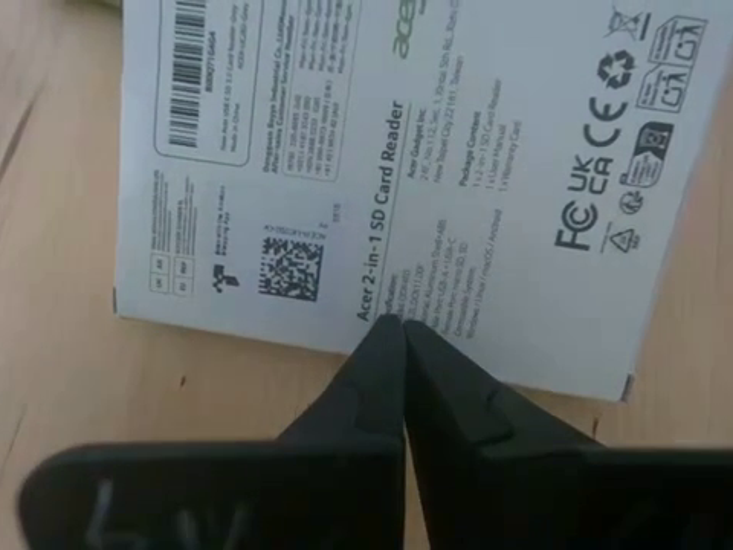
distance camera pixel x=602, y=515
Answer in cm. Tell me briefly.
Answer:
Approximately 3.7 cm.
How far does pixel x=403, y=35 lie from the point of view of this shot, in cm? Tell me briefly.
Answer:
It's about 9.1 cm away.
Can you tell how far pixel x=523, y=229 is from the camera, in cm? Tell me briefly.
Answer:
Maybe 9.9 cm.
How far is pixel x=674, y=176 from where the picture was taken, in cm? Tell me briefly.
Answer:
Around 9.5 cm.
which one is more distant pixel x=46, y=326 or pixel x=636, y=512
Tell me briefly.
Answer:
It would be pixel x=46, y=326.
